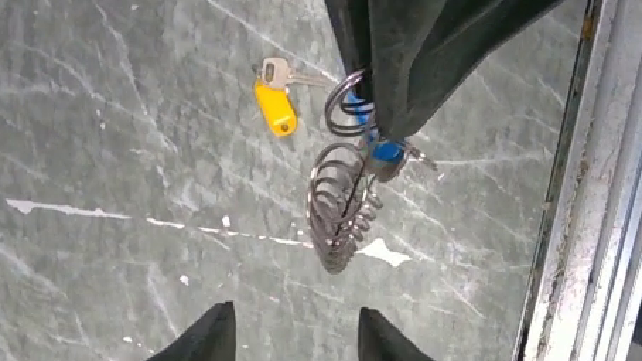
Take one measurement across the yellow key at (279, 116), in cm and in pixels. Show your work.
True span: about 4.1 cm
Edges: (267, 85), (287, 135)
Span in the image = sqrt((287 - 267)^2 + (135 - 85)^2) = 54 px
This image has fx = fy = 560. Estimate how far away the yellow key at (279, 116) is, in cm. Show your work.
Distance = focal length * true span / span in the image = 560 * 4.1 / 54 = 42.5 cm
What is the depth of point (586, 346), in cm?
47.0
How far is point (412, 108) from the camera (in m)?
0.127
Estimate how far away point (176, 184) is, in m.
0.444
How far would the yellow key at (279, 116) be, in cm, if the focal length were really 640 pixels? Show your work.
Distance = focal length * true span / span in the image = 640 * 4.1 / 54 = 48.6 cm
